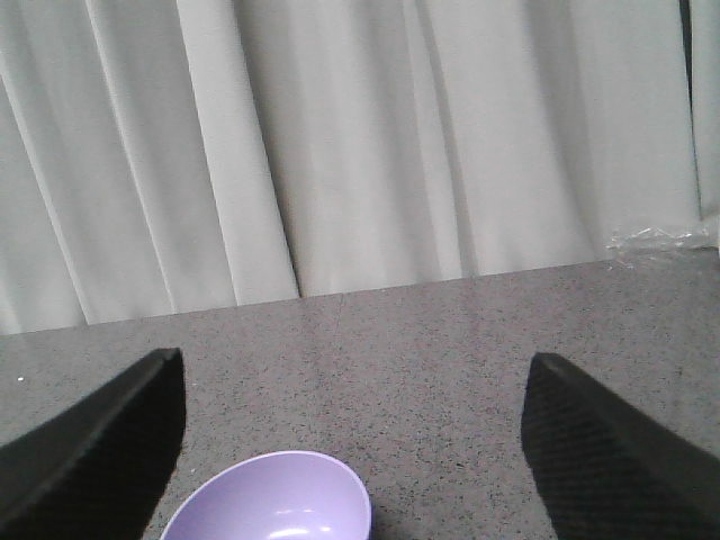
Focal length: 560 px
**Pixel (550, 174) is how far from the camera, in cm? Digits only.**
73.2

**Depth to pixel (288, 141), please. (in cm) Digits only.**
75.3

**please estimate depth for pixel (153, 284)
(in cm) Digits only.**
83.0

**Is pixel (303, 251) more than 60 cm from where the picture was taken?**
Yes

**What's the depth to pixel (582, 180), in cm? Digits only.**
74.8

